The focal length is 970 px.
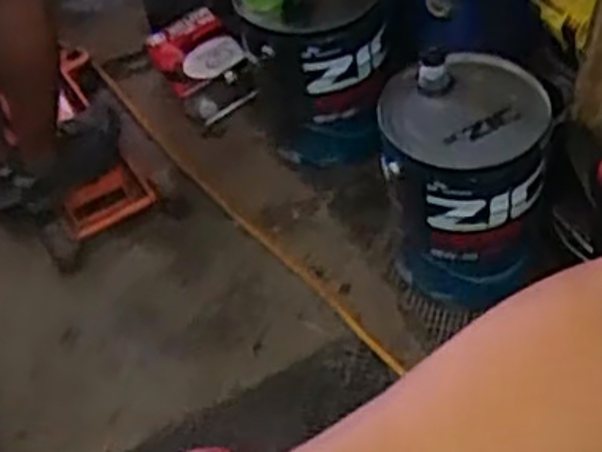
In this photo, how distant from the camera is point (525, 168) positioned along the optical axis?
4.946 feet

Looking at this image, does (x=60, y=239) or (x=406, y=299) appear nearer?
(x=406, y=299)

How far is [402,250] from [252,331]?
0.314 metres

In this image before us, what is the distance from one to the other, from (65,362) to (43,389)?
0.197ft

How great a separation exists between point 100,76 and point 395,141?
3.084 ft

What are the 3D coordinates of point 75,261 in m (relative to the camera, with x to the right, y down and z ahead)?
(-0.445, 0.068, 2.054)

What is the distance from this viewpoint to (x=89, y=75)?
2227 mm

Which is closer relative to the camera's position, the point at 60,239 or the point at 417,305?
the point at 417,305

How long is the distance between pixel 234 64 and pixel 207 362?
63.0cm

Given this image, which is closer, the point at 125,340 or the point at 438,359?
the point at 438,359

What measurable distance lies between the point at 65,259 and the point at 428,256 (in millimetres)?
765

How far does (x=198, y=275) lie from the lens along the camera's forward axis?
78.79 inches

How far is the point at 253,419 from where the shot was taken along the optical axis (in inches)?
72.67

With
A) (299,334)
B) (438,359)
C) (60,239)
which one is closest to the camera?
(438,359)

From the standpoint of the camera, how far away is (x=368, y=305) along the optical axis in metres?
1.843

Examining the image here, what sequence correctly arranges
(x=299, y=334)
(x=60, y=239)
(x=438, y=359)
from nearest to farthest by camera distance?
(x=438, y=359) → (x=299, y=334) → (x=60, y=239)

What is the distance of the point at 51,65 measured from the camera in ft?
6.360

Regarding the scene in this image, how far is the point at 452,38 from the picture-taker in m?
1.821

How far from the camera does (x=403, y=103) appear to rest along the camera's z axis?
1.637 metres

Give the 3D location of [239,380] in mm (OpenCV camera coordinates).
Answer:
(-104, 271, 1770)

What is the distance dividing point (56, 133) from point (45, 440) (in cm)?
57.7

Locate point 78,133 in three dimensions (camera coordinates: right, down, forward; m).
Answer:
(-0.434, -0.186, 2.006)

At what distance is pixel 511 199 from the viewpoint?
5.124 feet
